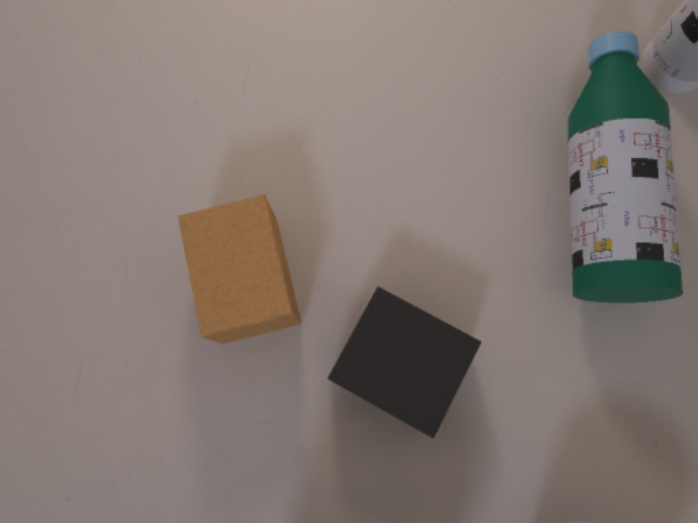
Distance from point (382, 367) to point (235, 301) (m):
0.092 m
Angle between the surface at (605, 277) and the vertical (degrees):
46 degrees
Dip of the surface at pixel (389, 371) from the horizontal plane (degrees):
0 degrees
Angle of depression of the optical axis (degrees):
77 degrees
